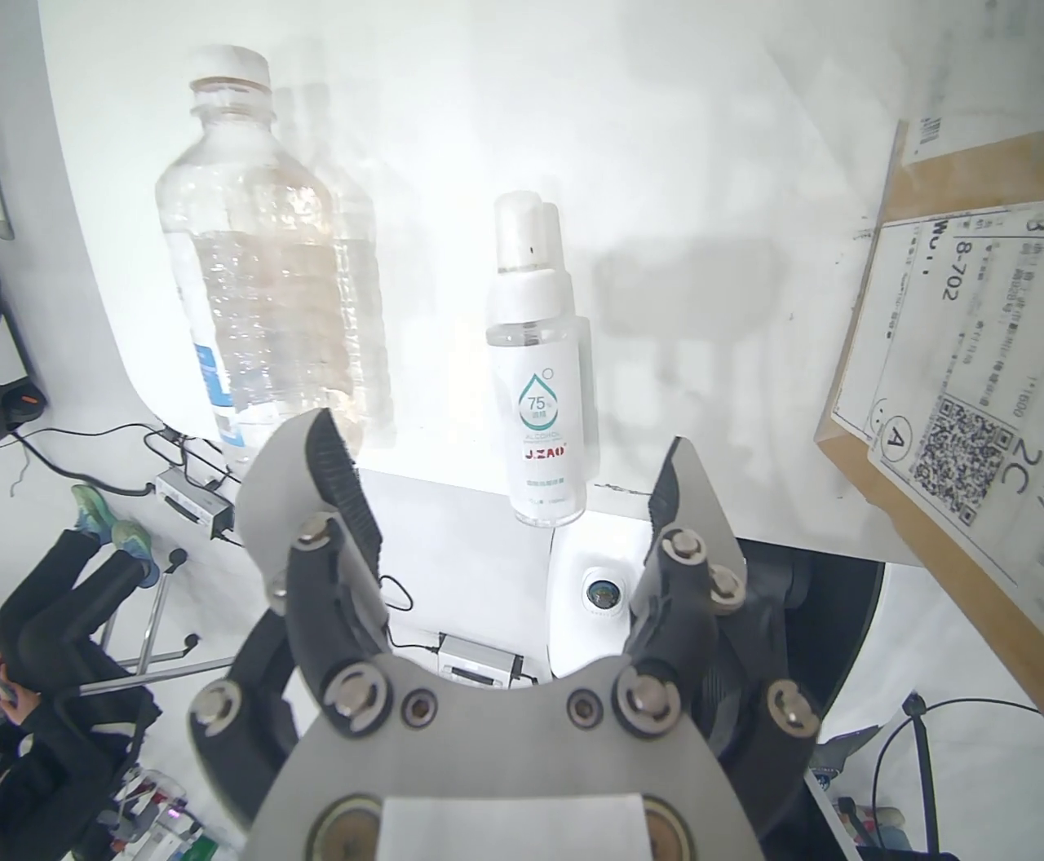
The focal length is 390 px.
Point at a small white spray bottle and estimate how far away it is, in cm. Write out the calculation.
Location: (539, 368)
Edge pixels: (491, 361), (579, 357)
Span in the image = √((579 − 491)² + (361 − 357)²) = 88 px
Real span ≈ 3.5 cm
Depth = focal length × real span / span in the image = 390 × 3.5 / 88 = 15.5 cm
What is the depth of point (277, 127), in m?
0.175
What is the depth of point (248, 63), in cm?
13.4
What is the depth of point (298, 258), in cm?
17.0
